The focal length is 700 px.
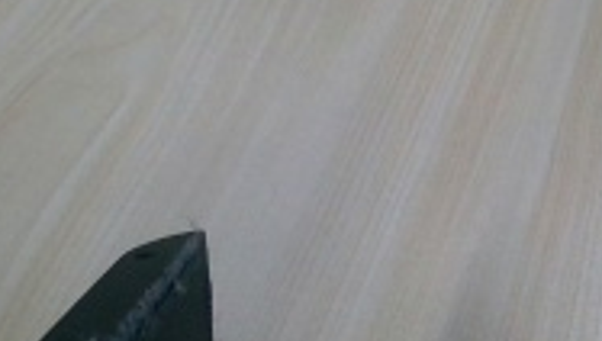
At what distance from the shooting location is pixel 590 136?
0.653ft

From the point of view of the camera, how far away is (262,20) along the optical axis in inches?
9.21

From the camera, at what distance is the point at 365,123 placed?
0.207 metres

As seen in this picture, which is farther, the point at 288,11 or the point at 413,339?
the point at 288,11

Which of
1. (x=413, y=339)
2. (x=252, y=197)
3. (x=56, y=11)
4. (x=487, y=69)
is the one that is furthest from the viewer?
(x=56, y=11)

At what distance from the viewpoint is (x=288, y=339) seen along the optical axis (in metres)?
0.171

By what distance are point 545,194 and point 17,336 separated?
0.142m

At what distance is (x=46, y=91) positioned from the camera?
8.78 inches

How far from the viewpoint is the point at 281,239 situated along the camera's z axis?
187 millimetres

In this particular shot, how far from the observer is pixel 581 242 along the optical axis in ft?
0.588

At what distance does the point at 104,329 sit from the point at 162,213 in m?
0.122

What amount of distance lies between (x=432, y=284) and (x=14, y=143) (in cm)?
12.6

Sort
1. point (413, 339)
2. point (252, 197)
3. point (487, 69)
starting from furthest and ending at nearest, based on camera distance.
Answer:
point (487, 69) → point (252, 197) → point (413, 339)

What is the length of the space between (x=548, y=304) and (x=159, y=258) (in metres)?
0.115

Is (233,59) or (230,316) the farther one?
(233,59)

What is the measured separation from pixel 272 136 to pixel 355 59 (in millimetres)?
38

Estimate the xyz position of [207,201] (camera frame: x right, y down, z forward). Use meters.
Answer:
(-0.025, 0.009, 0.196)

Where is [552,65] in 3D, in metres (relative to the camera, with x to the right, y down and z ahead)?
(0.079, -0.033, 0.216)

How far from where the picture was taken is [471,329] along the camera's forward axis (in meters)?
0.168

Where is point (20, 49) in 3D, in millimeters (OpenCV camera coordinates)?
(-86, -37, 234)

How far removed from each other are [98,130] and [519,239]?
4.91 inches

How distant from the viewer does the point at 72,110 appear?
0.218 metres

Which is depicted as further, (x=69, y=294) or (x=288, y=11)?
(x=288, y=11)
